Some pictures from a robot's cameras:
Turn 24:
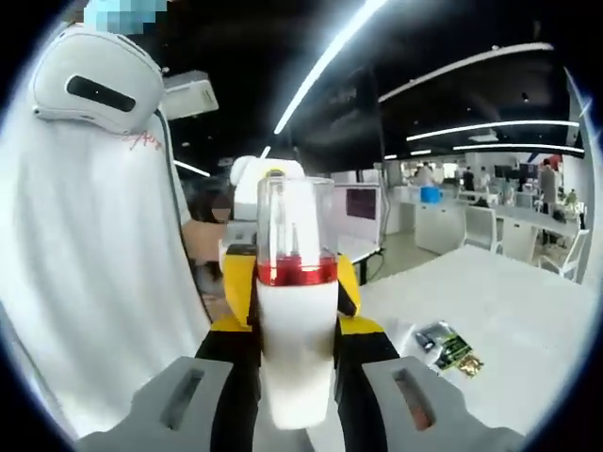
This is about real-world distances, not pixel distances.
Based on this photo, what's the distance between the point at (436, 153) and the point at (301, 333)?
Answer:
5.62 metres
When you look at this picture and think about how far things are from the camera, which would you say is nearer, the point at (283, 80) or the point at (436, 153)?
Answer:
the point at (283, 80)
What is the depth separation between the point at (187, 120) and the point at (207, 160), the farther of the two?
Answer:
1.27 metres
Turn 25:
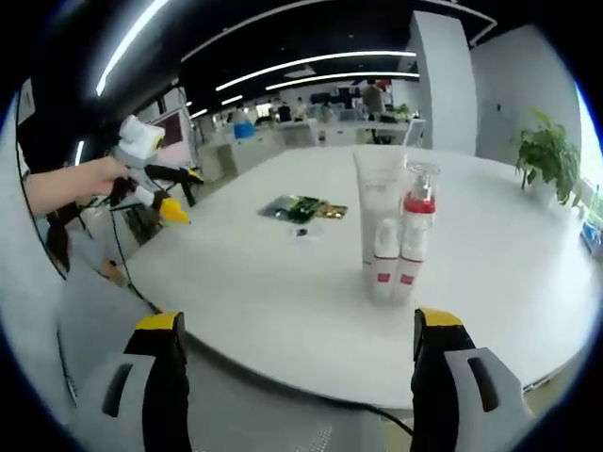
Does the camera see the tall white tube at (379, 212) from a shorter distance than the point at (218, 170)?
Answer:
yes
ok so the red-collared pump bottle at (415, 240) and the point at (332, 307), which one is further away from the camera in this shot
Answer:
the point at (332, 307)
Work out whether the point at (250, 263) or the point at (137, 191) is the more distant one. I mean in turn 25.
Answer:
the point at (250, 263)
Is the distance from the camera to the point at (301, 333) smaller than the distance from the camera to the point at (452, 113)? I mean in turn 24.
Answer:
yes
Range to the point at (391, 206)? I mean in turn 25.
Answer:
0.21 metres
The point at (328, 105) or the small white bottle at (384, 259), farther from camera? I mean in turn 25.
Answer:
the point at (328, 105)
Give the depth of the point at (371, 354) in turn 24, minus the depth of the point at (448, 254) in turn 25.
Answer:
-0.21 metres
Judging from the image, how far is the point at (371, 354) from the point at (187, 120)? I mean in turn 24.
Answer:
4.00 metres
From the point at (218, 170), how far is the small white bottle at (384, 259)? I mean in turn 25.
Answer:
3.84 metres
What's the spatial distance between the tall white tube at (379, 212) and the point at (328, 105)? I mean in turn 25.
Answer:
5.54 metres
